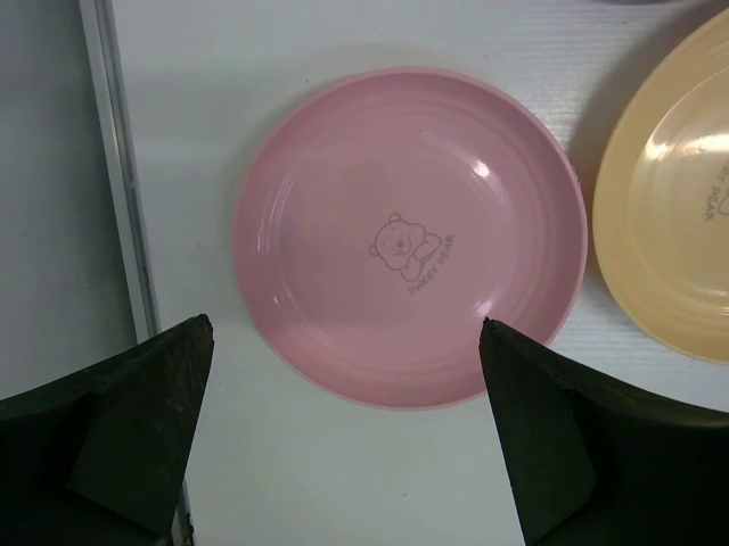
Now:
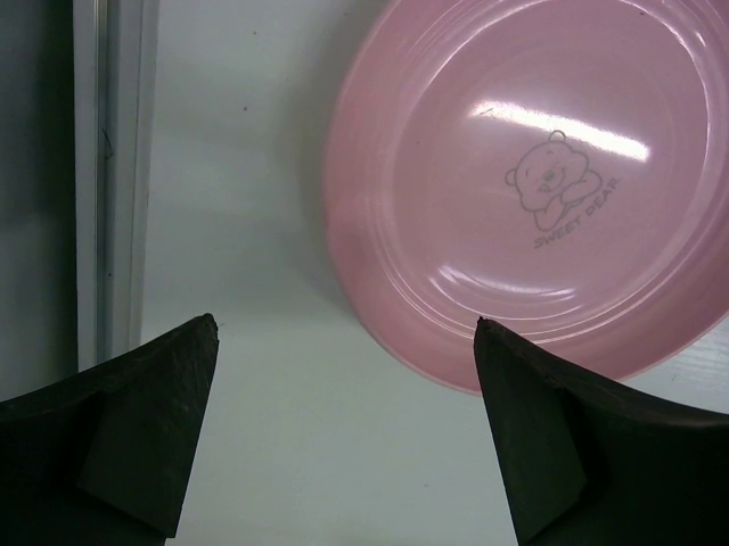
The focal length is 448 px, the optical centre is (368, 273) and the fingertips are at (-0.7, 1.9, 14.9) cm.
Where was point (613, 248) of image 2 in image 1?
[470, 283]
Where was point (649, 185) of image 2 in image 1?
[478, 234]
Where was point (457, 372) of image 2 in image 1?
[376, 394]
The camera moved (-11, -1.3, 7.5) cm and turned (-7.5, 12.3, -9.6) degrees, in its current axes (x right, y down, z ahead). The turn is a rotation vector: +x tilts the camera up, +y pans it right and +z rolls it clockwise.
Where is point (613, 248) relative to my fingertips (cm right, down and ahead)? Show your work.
In image 1: (470, 283)
Lens distortion: small
Without the rotation = (470, 283) rotated by (7.5, -12.3, 9.6) degrees = (374, 233)
Parallax in x = 374 - 613 = -239 px
Pixels from centre = 374 - 368 = 6 px
Depth = (focal length · move right - pixels from centre · move ahead) / parallax = (448 · (-11) - 6 · 7.5) / (-239) = (-4928 - 45) / (-239) = -4973 / (-239) = 20.8 cm
Right of the camera = (x - centre x) · depth / focal length = (613 - 368) · 20.8 / 448 = 11.4 cm
Down from the camera = (y - centre y) · depth / focal length = (248 - 273) · 20.8 / 448 = -1.2 cm
Offset = (right, down, depth) - fingertips = (11.4, -1.2, 20.8) - (-0.7, 1.9, 14.9) = (12.1, -3.1, 5.9) cm
Between the fingers? no
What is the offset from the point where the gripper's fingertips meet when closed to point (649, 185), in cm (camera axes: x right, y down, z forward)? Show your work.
In image 1: (478, 234)
Lens distortion: small
Without the rotation = (478, 234) rotated by (7.5, -12.3, 9.6) degrees = (391, 187)
Parallax in x = 391 - 649 = -258 px
Pixels from centre = 391 - 368 = 23 px
Depth = (focal length · move right - pixels from centre · move ahead) / parallax = (448 · (-11) - 23 · 7.5) / (-258) = (-4928 - 172.5) / (-258) = -5100.5 / (-258) = 19.8 cm
Right of the camera ≈ 12.6 cm
Down from the camera ≈ -3.9 cm
Offset = (right, down, depth) - fingertips = (12.6, -3.9, 19.8) - (-0.7, 1.9, 14.9) = (13.3, -5.8, 4.9) cm
Between the fingers? no
